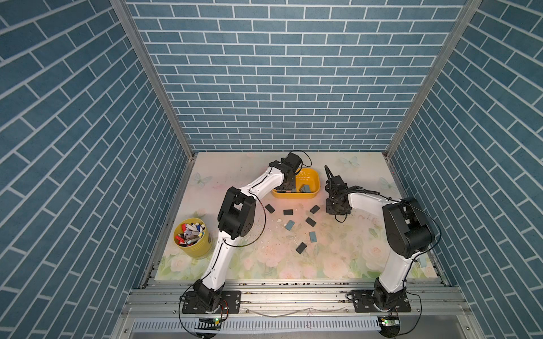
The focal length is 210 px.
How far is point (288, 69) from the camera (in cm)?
88.7
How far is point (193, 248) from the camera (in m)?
0.743
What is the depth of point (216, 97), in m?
0.986
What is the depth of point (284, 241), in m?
0.902
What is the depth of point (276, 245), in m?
0.890
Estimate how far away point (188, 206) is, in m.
1.018
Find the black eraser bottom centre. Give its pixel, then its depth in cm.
(299, 249), 87.4 cm
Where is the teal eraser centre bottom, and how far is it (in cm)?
(313, 239), 90.1 cm
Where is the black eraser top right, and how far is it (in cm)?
(316, 208), 100.0 cm
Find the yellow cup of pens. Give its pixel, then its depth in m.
(191, 235), 0.807 m
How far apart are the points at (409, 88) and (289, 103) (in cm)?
55.4
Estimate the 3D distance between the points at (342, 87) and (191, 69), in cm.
67.1
